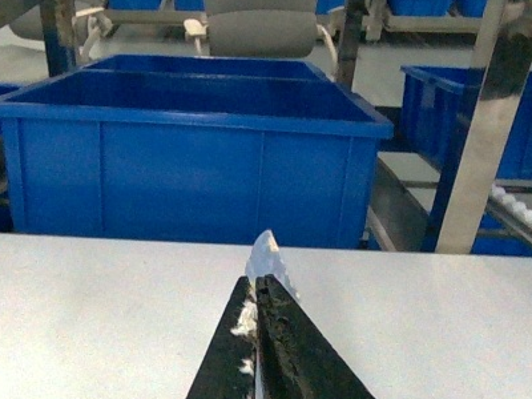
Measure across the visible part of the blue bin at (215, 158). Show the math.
Physical span ~ 43.3 cm
Endpoints: (6, 149), (374, 165)
Span in the image = sqrt((374 - 6)**2 + (165 - 149)**2) = 368 px
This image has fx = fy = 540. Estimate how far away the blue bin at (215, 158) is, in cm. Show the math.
Distance from the camera = focal length * physical span / span in the image = 540 * 43.3 / 368 = 63.5 cm
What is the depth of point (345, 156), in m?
0.615
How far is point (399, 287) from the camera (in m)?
0.535
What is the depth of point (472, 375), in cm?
44.5
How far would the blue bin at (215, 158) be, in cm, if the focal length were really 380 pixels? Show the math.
Distance from the camera = focal length * physical span / span in the image = 380 * 43.3 / 368 = 44.7 cm
